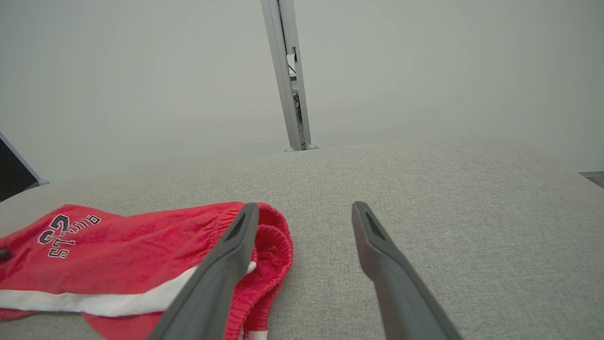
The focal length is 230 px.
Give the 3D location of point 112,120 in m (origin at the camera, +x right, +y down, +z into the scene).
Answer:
(-0.577, -0.208, 0.702)

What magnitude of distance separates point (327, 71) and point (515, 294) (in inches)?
23.01

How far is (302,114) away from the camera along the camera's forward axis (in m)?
0.67

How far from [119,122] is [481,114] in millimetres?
1052

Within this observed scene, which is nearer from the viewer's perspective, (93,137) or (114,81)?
(114,81)

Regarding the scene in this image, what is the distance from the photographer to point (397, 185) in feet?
0.94

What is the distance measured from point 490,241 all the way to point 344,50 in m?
0.53

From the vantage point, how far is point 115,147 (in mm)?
754

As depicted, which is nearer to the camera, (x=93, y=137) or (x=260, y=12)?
(x=260, y=12)

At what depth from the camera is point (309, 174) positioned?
33.7cm

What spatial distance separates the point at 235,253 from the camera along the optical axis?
0.252ft

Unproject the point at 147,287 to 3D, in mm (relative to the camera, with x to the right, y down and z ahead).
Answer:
(-114, 74, 171)

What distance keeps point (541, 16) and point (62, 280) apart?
930mm

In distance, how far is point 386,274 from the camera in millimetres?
73

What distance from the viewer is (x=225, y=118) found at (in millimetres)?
680

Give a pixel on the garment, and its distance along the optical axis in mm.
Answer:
(132, 250), 188 mm

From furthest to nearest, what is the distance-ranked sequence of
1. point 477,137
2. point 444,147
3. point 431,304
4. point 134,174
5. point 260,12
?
point 260,12 > point 134,174 > point 477,137 > point 444,147 > point 431,304

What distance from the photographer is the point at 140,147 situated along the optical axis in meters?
0.75
